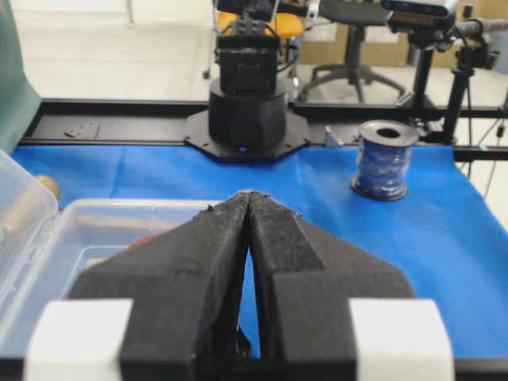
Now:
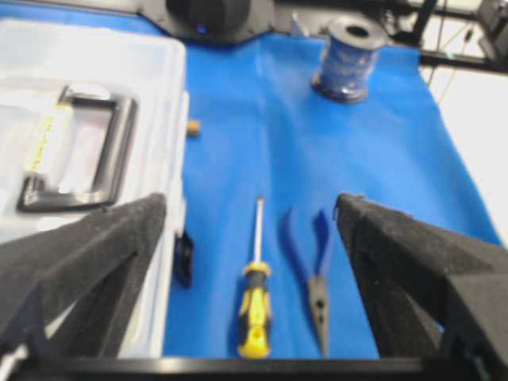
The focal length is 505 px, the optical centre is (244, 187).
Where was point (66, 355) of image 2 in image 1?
on the gripper
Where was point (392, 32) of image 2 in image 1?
[423, 133]
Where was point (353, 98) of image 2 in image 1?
[394, 194]
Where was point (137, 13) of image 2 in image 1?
[184, 141]
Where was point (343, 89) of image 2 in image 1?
[382, 187]
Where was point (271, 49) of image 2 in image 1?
[309, 160]
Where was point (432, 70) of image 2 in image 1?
[470, 164]
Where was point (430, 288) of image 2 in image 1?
on the gripper
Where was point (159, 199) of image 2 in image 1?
moved
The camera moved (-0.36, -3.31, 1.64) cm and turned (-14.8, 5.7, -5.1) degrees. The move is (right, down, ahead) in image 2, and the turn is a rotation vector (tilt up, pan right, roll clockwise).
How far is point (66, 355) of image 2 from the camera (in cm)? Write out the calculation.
In image 1: it moves with the camera, so can't triangulate
Depth by eye ≈ 12.1 cm
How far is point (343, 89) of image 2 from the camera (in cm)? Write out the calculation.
In image 1: (382, 187)
Lens distortion: small
Without the rotation = (382, 187) rotated by (14.8, -5.7, 5.1) degrees = (338, 66)
Disparity in y = 66 − 89 = -23 px
Pixels from centre = 66 − 187 = -121 px
Depth = (focal length × move down − pixels from centre × move ahead) / disparity = (505 × (-3.31) − (-121) × 1.64) / (-23) = (-1671.55 − (-198.44)) / (-23) = -1473.11 / (-23) = 64.0 cm
